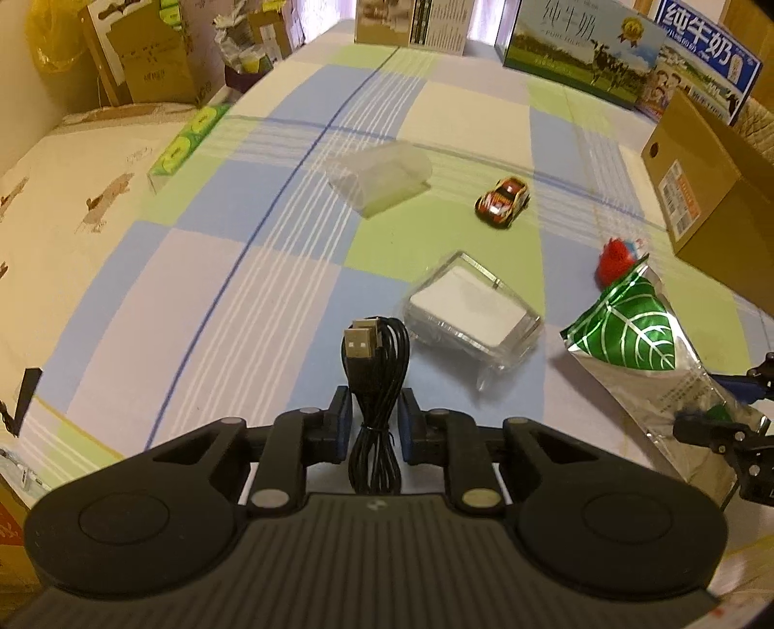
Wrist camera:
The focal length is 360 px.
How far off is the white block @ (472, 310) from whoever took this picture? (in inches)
7.6 in
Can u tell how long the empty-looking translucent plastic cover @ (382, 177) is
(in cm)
8.2 cm
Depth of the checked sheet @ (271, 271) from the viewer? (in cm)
24.0 cm
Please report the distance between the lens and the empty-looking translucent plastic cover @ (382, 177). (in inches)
10.6 in
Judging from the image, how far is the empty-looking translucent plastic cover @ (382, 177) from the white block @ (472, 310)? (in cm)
13.8 cm
